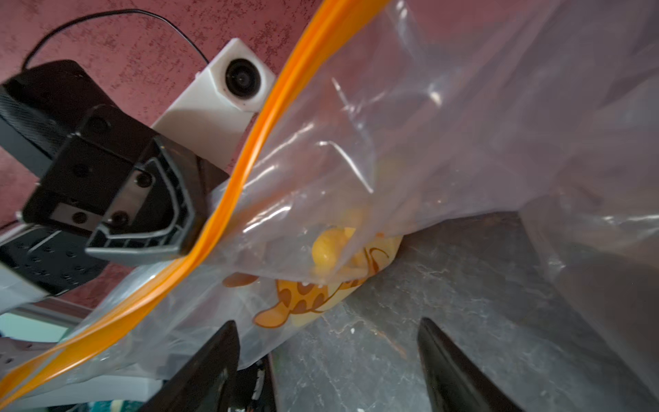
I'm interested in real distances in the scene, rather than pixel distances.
**Question:** Let me check the distance from the point at (493, 263) to the point at (165, 396). A rough figure will do.
**Answer:** 0.28 m.

**Question:** distance from camera to the point at (331, 385)? A rough figure will do.
**Answer:** 0.29 m.

**Question:** If I'm looking through this camera, how far away is the point at (505, 386)? A rough figure will do.
**Answer:** 0.19 m.

